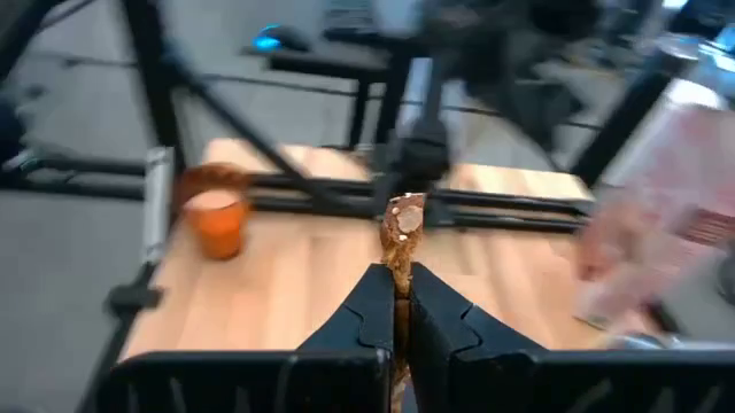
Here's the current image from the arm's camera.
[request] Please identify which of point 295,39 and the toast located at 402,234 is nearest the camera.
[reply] the toast located at 402,234
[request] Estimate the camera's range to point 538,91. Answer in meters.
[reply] 0.286 m
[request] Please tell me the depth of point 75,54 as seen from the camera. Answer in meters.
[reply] 2.471 m
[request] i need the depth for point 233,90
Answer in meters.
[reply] 2.465 m
